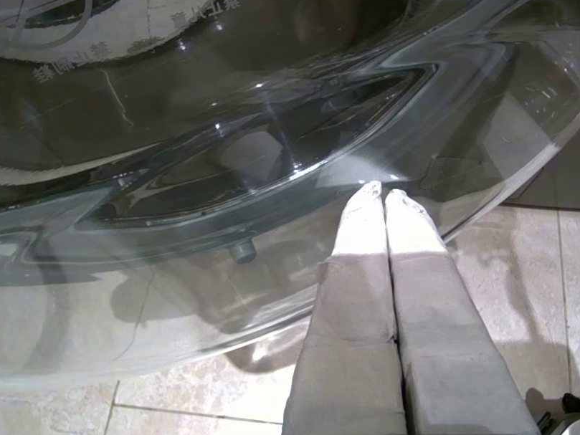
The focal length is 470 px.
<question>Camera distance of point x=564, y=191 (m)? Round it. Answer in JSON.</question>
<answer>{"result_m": 0.68}</answer>
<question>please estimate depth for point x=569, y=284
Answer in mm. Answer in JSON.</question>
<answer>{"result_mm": 696}</answer>
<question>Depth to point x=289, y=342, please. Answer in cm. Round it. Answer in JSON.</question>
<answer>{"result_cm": 70}</answer>
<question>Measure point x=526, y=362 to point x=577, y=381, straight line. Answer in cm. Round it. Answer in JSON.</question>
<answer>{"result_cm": 8}</answer>
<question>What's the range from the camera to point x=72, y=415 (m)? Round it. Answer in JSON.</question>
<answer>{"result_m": 0.69}</answer>
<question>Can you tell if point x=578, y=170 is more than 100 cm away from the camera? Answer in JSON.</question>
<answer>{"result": false}</answer>
